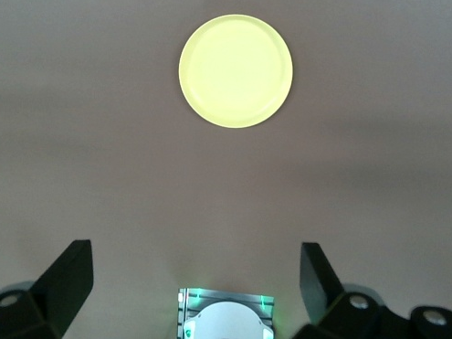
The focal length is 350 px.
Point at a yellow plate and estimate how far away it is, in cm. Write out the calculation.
Pixel: (235, 61)
Endpoints: (179, 71), (291, 71)
Apparent size = 291 − 179 = 112 px
Actual size ≈ 18.4 cm
Depth = focal length × actual size / apparent size = 350 × 18.4 / 112 = 57.5 cm
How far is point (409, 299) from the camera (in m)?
0.68
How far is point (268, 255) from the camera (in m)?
0.67
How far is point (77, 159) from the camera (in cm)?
64.6
